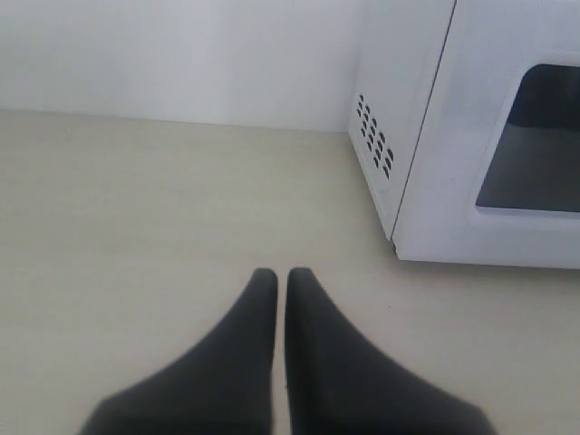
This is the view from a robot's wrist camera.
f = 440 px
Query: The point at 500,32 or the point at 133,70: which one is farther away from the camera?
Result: The point at 133,70
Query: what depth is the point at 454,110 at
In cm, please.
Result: 32.5 cm
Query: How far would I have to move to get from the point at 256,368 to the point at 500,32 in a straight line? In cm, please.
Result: 30.1 cm
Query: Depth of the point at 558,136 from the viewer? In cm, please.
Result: 34.2 cm
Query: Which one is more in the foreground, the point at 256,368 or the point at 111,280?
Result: The point at 256,368
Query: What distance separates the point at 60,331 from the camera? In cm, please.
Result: 32.9 cm
